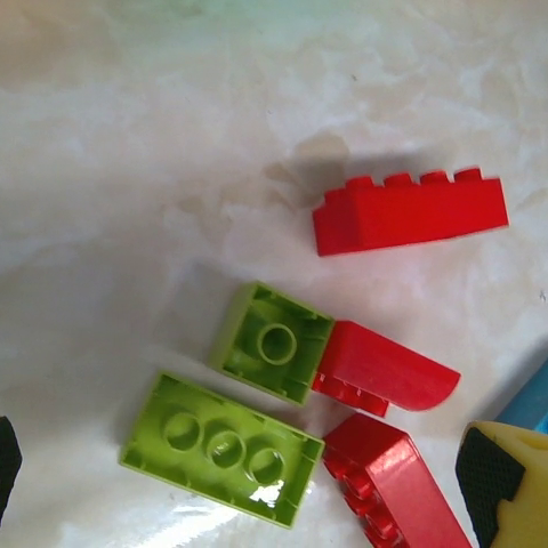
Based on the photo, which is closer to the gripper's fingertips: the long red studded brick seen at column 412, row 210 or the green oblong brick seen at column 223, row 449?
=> The green oblong brick.
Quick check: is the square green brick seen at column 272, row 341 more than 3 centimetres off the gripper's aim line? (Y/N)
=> N.
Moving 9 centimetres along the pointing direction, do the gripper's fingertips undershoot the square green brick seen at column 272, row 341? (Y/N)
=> N.
